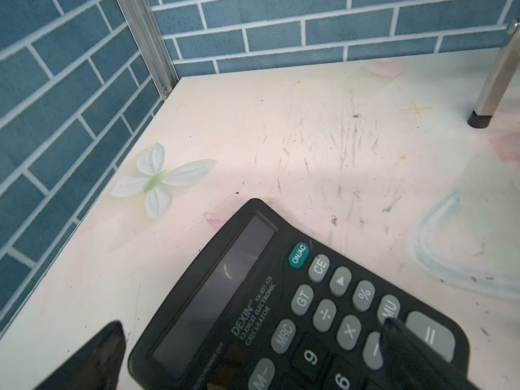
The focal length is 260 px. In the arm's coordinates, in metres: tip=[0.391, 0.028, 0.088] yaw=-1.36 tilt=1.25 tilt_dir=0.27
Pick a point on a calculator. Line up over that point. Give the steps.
Calculator: pixel (271, 315)
Going straight down, the gripper lands at: (266, 369)
Offset right in the image ≈ 0.004 m
Offset up in the image ≈ 0.024 m
Image right, in the arm's axes = (cos(yaw), sin(yaw)) = (cos(-1.36), sin(-1.36)) = (0.209, -0.978)
Image up, in the arm's axes = (-sin(yaw), cos(yaw)) = (0.978, 0.209)
Move = offset right × image right + offset up × image up = 0.004 × (0.209, -0.978) + 0.024 × (0.978, 0.209) = (0.024, 0.001) m
Goal = tip + move = (0.391, 0.028) + (0.024, 0.001) = (0.415, 0.029) m
Length of the move = √(0.024² + 0.001²) = 0.024 m
Lined up to begin with (within 0.02 m)? 0.024 ≥ 0.02, so no
